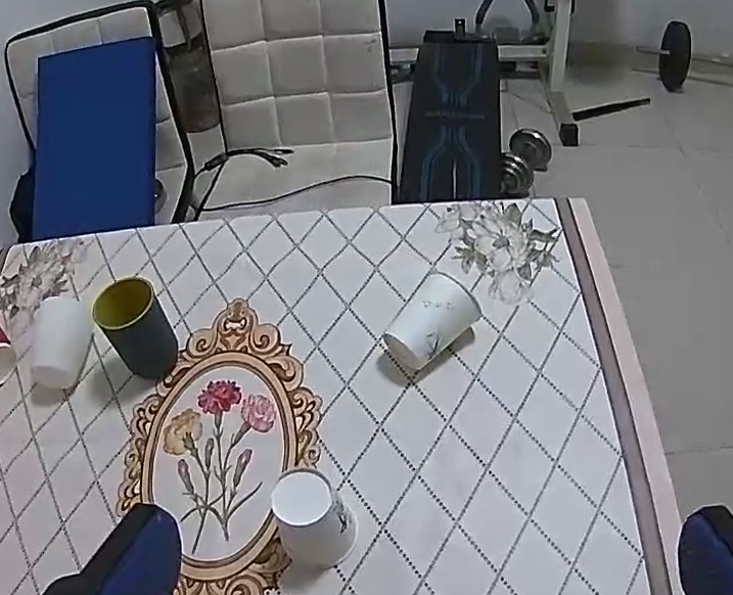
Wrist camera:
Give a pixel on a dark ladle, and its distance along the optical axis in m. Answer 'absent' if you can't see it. absent
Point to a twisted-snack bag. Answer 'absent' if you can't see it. absent
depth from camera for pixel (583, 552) approximately 0.532 meters
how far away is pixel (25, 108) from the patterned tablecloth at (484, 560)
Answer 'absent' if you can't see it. approximately 1.490 meters
